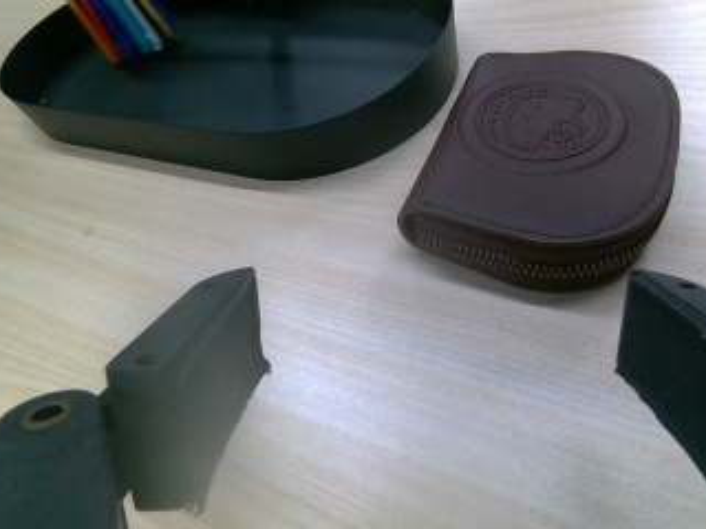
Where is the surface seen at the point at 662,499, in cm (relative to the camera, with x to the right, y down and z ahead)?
(8.2, 6.2, 11.9)

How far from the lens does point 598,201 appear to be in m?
0.146

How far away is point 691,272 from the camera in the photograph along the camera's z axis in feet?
0.501

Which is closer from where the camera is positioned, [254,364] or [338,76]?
[254,364]

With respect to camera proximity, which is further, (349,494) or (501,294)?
(501,294)

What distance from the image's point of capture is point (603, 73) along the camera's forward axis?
0.592 ft

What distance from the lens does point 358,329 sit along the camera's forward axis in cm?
17.4

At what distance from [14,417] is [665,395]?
0.099 meters

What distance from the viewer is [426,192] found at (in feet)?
0.553

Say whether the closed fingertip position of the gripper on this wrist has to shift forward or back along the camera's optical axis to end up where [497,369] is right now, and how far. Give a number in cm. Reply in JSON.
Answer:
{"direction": "forward", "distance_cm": 4.0}

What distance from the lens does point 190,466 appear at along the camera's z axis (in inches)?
2.83

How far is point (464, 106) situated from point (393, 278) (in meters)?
0.075

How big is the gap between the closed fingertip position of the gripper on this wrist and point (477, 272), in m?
0.064

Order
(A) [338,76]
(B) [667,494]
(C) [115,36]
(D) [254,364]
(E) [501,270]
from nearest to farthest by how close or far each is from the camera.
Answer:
1. (D) [254,364]
2. (B) [667,494]
3. (E) [501,270]
4. (A) [338,76]
5. (C) [115,36]

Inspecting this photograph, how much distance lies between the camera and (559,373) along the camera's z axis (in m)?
0.145

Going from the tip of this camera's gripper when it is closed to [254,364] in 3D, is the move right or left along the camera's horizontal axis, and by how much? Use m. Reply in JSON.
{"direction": "left", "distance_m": 0.038}

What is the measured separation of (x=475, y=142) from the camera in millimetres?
175

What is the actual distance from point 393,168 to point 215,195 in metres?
0.088

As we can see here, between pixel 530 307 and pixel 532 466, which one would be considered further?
pixel 530 307

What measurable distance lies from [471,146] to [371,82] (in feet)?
0.341

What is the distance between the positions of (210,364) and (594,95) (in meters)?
0.169

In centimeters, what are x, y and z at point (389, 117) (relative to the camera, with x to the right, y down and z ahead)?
(1.7, -6.5, 21.2)

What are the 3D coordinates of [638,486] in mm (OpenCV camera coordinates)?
(77, 60, 122)

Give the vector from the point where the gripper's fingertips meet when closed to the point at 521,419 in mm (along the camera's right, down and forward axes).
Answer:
(32, 41, 29)

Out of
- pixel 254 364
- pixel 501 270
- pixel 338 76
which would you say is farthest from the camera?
pixel 338 76

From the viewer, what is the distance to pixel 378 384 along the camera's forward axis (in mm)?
160

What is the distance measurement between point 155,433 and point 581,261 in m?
0.127
